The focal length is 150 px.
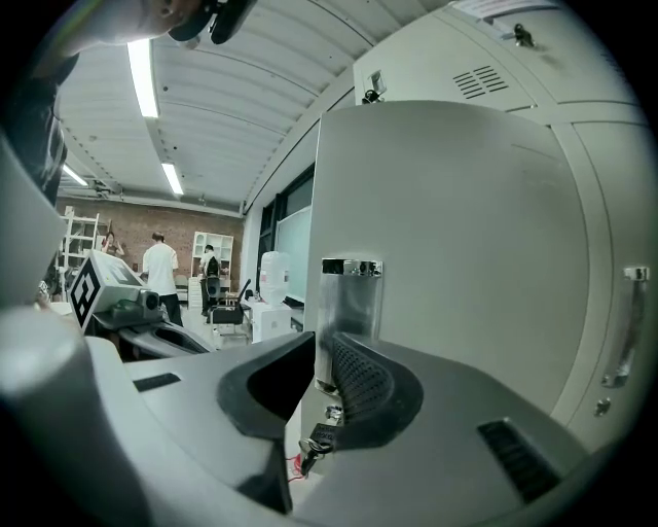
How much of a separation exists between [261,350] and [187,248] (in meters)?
4.691

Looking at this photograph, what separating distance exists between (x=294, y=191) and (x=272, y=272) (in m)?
1.860

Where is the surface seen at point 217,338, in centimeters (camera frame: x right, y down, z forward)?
(-175.2, 130.5, 202.9)

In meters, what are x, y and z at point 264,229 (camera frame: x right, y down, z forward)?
(-1.483, -0.670, 3.553)

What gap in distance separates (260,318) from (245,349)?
1282 mm

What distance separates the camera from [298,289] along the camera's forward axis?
202.2 cm

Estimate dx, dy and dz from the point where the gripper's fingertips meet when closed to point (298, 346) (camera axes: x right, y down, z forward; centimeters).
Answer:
(-0.9, 0.0, -2.3)

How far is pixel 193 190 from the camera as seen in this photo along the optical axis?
2.933 meters

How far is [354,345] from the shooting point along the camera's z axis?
8.3cm

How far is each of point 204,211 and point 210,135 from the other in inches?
99.14

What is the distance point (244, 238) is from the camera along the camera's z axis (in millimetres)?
3803

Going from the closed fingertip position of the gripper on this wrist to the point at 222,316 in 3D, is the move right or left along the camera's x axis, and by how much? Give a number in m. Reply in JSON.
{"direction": "left", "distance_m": 1.453}

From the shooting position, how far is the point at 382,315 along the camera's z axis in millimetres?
106

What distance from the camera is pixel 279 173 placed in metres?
2.281

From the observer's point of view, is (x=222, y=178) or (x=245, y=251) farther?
(x=245, y=251)

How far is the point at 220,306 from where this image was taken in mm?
2106

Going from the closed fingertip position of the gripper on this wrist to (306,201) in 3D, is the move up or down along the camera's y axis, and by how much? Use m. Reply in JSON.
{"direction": "up", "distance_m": 0.869}

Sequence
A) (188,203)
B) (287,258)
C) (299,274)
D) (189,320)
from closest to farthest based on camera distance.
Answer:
1. (287,258)
2. (299,274)
3. (189,320)
4. (188,203)

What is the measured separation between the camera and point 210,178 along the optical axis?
2577 mm

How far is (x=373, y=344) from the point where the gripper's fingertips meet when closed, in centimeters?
4.3

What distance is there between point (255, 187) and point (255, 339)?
300.3cm

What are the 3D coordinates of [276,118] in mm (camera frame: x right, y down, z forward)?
(-605, -1656, 1451)

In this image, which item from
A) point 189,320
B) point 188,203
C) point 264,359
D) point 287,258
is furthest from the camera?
point 188,203

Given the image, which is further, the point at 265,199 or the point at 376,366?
the point at 265,199

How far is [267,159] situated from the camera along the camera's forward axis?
2.231 metres

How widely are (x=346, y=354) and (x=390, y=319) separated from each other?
42 millimetres
